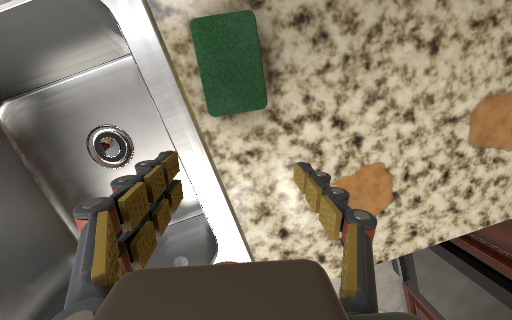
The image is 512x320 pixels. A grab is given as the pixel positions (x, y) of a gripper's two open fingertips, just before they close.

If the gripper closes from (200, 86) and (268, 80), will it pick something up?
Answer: Yes

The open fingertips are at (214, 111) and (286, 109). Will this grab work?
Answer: No

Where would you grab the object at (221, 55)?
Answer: [[193, 77], [270, 64]]

